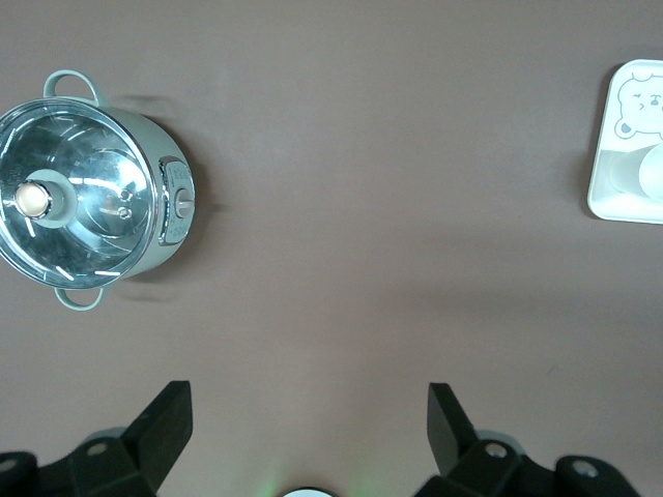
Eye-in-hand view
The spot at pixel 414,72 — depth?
Approximately 58 centimeters.
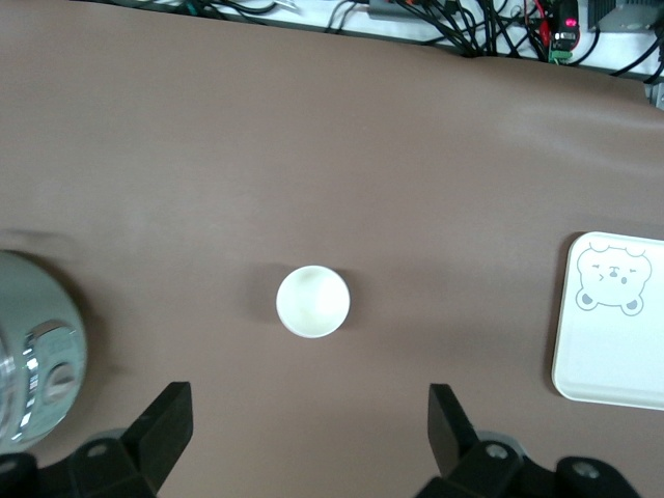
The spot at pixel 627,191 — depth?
Approximately 53 centimeters.
